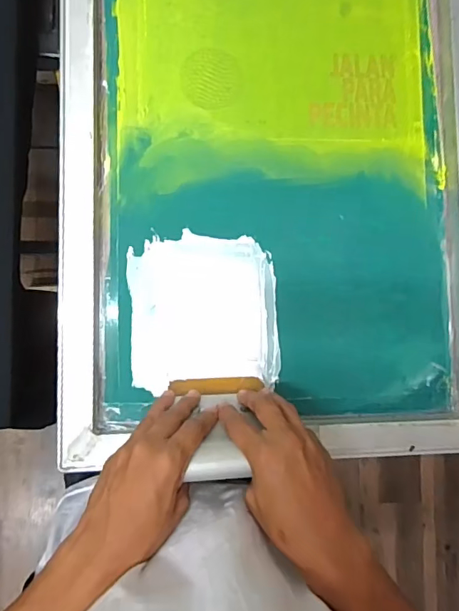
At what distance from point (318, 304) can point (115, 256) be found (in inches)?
9.17

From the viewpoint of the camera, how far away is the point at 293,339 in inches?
20.66

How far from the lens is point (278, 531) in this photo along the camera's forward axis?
1.191 feet

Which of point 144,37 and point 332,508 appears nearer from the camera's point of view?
point 332,508

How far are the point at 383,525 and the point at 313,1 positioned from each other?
138.7cm

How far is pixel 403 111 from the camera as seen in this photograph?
0.541 meters

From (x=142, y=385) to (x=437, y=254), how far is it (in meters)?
0.363

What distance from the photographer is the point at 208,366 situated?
51.2cm

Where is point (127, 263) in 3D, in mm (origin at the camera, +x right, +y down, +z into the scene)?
(-112, -48, 498)

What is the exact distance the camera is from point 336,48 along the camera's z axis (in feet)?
1.742

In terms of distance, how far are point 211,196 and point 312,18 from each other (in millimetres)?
242

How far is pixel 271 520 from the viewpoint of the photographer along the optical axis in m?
0.365

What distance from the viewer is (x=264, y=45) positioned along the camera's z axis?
0.520 metres

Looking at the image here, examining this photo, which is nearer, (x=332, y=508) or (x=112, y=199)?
(x=332, y=508)

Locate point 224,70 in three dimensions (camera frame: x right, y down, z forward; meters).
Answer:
(-0.006, -0.269, 0.515)

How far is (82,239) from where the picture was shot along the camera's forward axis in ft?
1.537

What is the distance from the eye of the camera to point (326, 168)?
527 mm

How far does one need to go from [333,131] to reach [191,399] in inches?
13.24

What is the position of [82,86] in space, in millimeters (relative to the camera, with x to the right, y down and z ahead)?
(-156, -232, 471)

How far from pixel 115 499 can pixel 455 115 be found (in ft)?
1.734

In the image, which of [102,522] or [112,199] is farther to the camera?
[112,199]
